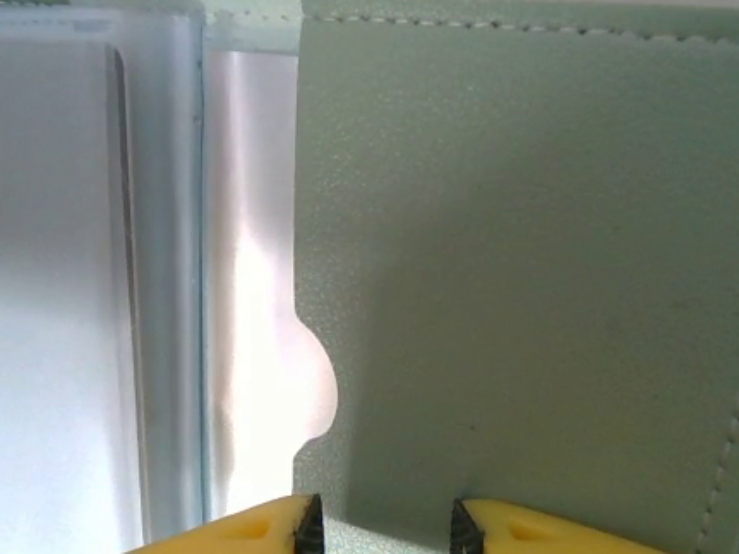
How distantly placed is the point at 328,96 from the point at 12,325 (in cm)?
6.1

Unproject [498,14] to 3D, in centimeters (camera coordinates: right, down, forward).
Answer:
(1.4, -2.8, 7.2)

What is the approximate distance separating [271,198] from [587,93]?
45 mm

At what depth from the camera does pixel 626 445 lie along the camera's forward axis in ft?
0.249

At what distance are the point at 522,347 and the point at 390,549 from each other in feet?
0.122

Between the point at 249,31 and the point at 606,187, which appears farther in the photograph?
the point at 249,31

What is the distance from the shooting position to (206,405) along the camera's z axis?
0.108 m

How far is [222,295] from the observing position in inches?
4.05

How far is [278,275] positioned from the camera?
0.098 metres

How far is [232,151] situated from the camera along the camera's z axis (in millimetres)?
96

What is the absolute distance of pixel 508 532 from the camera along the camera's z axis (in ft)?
0.253

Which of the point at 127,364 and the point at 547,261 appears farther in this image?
the point at 127,364

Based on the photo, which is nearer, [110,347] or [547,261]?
[547,261]

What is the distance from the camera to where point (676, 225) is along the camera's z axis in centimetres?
6.8

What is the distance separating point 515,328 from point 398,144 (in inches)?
1.00

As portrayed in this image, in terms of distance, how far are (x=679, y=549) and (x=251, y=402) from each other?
0.206 ft

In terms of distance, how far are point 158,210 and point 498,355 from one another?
0.050m

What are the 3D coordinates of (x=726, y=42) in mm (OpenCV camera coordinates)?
(35, -23, 64)

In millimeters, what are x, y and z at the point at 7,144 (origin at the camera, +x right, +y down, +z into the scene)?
(-50, -18, 94)

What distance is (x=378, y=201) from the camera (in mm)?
82

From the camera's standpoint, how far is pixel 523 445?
0.081 meters
